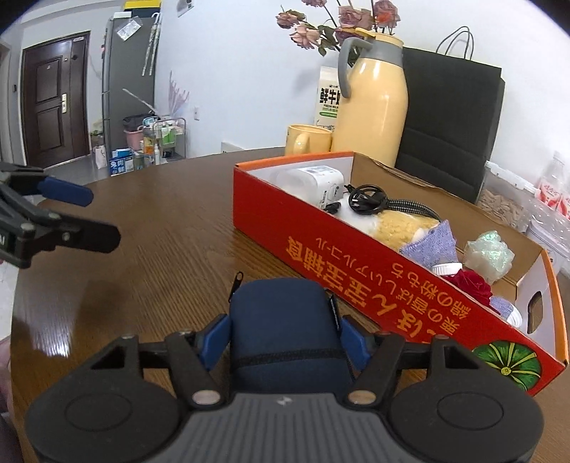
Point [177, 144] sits 173.3 cm from the camera.
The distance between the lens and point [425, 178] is 50.0 cm.
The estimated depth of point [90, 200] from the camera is 20.0 cm.
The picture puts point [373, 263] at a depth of 17.1 cm.
